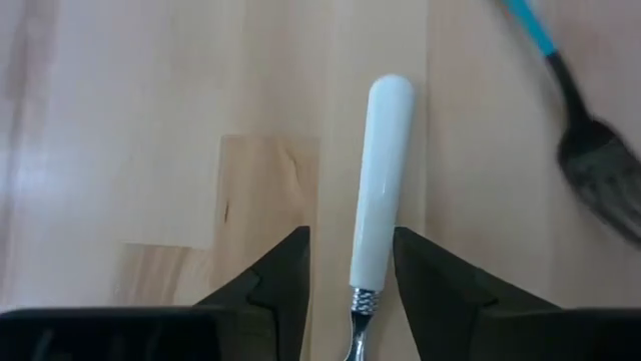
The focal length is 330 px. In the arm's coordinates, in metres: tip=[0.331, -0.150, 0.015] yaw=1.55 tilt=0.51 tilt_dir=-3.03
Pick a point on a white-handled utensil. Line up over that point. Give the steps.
White-handled utensil: at (381, 181)
Going straight down, the gripper lands at: (352, 239)
Gap right in the image ≈ 0.012 m
Gap up in the image ≈ 0.022 m
Image right, in the arm's axes = (cos(yaw), sin(yaw)) = (cos(1.55), sin(1.55)) = (0.021, 1.000)
Image up, in the arm's axes = (-sin(yaw), cos(yaw)) = (-1.000, 0.021)
Move = gap right · image right + gap up · image up = 0.012 · (0.021, 1.000) + 0.022 · (-1.000, 0.021) = (-0.022, 0.012) m
Target = tip + move = (0.331, -0.150) + (-0.022, 0.012) = (0.309, -0.138) m
Distance to move = √((-0.022)² + 0.012²) = 0.025 m
Already lined up (within 0.02 m)? 0.025 ≥ 0.02, so no
